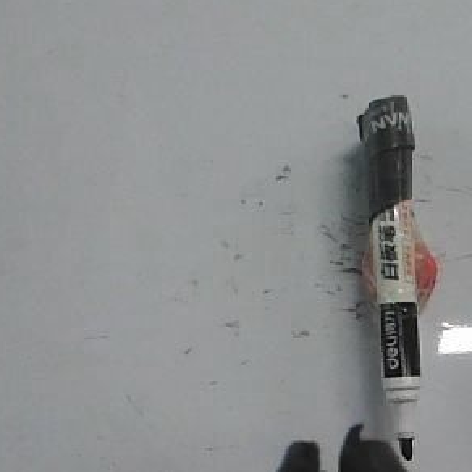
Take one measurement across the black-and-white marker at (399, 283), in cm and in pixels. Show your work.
Actual size: about 13.4 cm
Endpoints: (383, 99), (413, 441)
Size in pixels = sqrt((413 - 383)^2 + (441 - 99)^2) = 343 px
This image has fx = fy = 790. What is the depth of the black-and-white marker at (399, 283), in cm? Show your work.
Distance = focal length * actual size / size in pixels = 790 * 13.4 / 343 = 30.9 cm
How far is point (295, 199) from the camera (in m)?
0.331
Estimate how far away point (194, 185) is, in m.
0.334
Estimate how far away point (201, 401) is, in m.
0.326
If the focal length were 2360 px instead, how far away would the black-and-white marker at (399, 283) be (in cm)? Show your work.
Distance = focal length * actual size / size in pixels = 2360 * 13.4 / 343 = 92.2 cm
